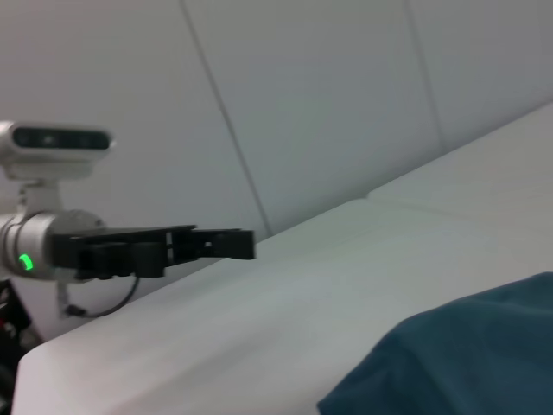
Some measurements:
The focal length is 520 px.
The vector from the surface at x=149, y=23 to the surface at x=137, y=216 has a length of 30 cm.
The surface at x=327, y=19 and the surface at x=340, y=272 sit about 47 cm from each other.
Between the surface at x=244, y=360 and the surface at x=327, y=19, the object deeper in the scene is the surface at x=327, y=19.
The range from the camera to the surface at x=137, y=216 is 85 cm.
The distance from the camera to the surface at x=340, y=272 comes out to 66 cm.
